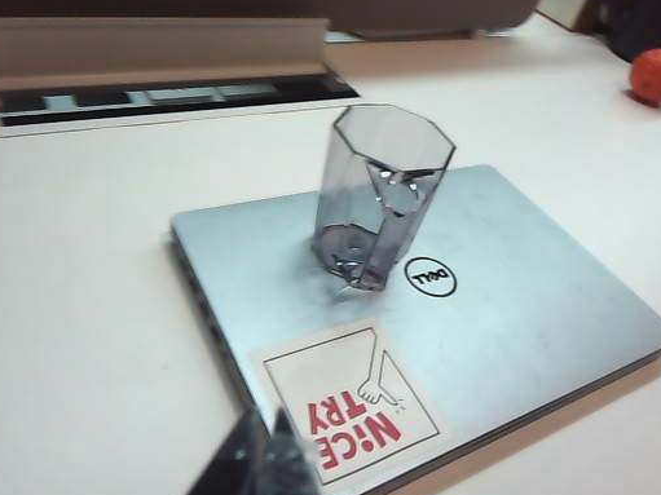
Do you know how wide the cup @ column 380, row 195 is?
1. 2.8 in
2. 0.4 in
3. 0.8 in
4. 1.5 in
1

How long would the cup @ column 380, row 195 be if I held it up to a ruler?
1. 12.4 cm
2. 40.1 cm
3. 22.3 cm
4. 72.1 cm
1

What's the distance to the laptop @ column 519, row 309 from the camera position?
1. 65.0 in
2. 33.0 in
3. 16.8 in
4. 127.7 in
3

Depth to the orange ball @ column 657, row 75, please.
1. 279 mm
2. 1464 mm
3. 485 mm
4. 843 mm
4

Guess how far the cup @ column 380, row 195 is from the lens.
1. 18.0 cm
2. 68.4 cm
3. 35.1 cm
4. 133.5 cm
3

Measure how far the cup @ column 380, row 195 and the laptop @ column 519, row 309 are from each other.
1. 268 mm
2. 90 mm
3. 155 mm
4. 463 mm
3

